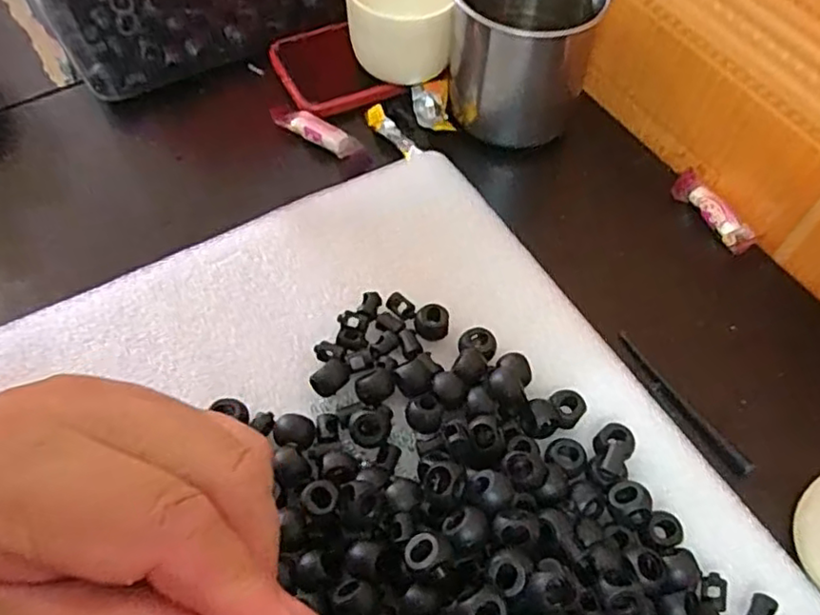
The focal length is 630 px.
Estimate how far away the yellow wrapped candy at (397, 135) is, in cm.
37.9
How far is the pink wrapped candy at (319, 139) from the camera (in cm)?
37.5
